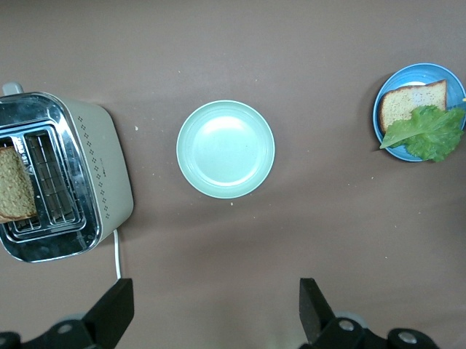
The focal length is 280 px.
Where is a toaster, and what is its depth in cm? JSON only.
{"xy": [63, 138], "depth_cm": 40.1}
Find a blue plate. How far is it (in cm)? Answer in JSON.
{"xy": [226, 145], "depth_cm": 58.7}
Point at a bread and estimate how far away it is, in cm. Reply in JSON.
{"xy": [17, 193], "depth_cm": 40.5}
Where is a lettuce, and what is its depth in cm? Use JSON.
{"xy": [429, 136], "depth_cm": 56.8}
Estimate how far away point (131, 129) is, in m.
0.580
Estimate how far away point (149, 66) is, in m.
0.563
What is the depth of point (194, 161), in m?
0.586
